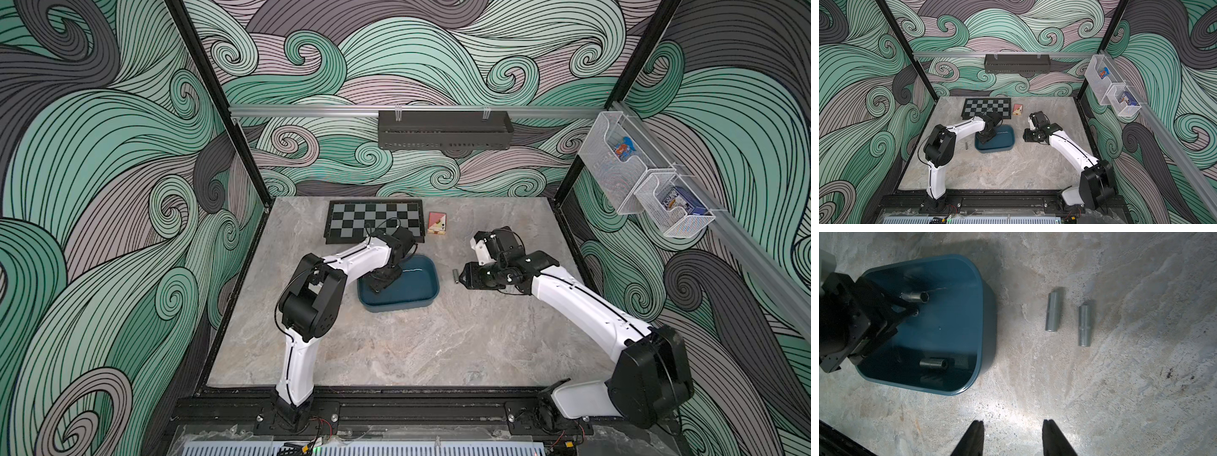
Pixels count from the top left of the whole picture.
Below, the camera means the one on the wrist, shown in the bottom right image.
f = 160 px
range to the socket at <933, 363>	25.7 centimeters
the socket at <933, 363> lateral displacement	12.7 centimeters left
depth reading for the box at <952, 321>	26.2 centimeters
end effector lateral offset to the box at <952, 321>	9.8 centimeters left
